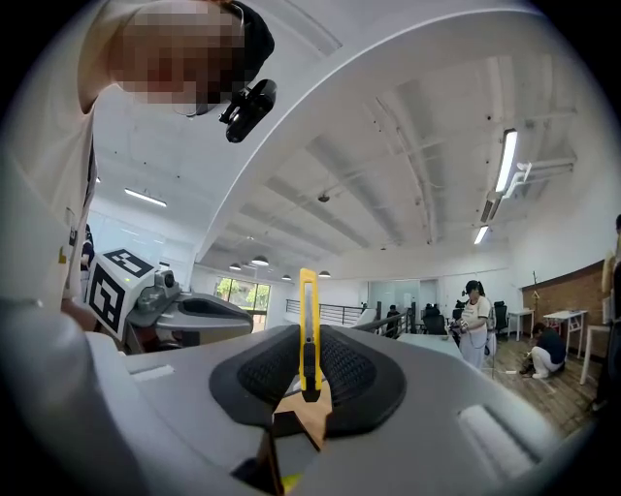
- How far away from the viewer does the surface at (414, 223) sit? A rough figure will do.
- 374 cm.
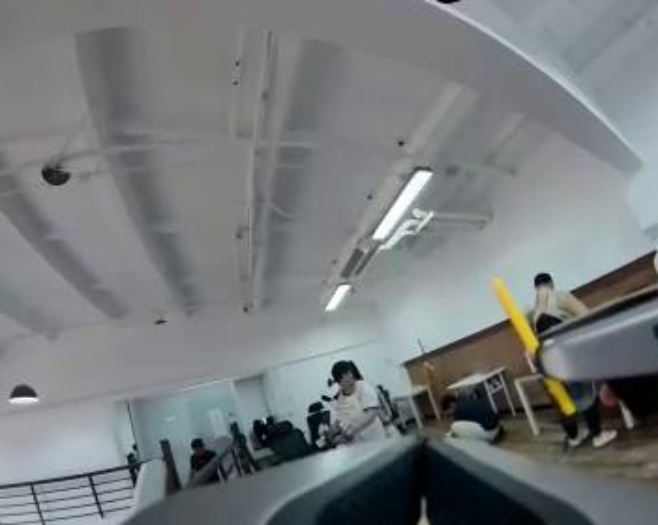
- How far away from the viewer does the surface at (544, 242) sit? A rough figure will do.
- 262 cm.
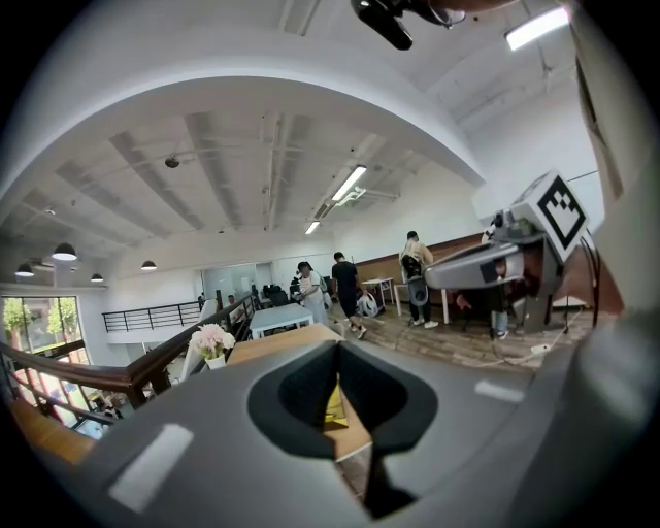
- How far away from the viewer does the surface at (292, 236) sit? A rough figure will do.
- 599 cm.
